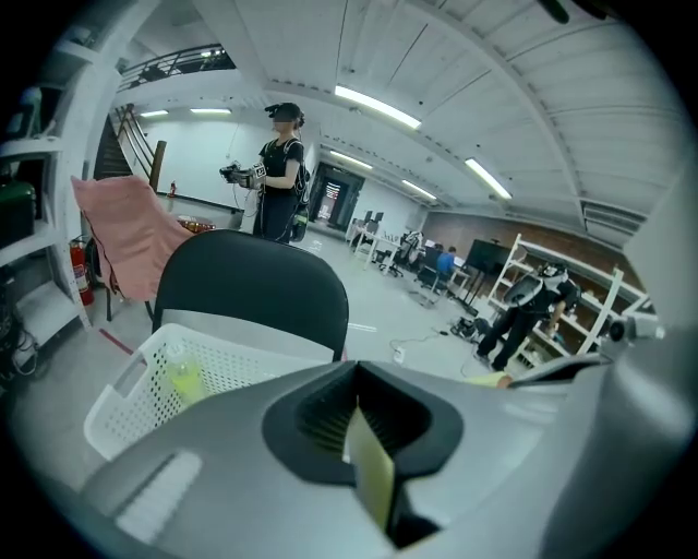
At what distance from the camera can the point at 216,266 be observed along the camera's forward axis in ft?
0.906

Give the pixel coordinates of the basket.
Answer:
[159,371]

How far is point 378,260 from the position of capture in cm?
469.4

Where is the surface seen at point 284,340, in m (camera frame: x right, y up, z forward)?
(-0.152, -0.132, 0.328)

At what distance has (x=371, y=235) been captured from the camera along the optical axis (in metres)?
3.349

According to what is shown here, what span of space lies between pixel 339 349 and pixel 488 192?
4.255 metres

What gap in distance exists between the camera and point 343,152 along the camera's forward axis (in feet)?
12.424

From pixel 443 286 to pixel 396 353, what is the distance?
6.266ft

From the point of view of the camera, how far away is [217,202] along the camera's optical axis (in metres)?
3.012

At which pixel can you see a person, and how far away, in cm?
[283, 176], 101.2 cm

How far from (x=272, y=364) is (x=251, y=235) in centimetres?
26.4

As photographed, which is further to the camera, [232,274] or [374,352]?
[374,352]

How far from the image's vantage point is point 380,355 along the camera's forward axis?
124.6 centimetres

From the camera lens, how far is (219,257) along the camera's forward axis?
0.278 m

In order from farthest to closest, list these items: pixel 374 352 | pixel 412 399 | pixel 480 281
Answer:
pixel 480 281 → pixel 374 352 → pixel 412 399

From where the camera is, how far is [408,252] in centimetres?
372.0

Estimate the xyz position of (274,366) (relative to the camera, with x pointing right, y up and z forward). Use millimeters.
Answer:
(-150, -163, 269)

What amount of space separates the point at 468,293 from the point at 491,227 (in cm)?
191.5

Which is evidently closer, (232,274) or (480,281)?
(232,274)
